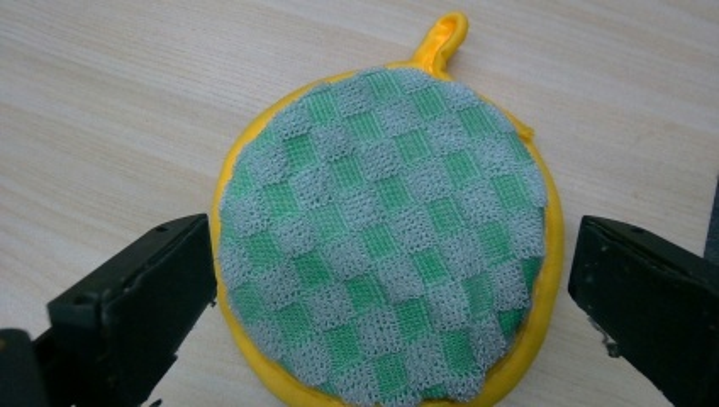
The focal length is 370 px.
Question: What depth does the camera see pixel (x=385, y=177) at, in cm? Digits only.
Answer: 11.1

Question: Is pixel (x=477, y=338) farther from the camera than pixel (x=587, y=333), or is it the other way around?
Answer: pixel (x=587, y=333)

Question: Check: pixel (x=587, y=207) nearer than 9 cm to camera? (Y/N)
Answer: N.

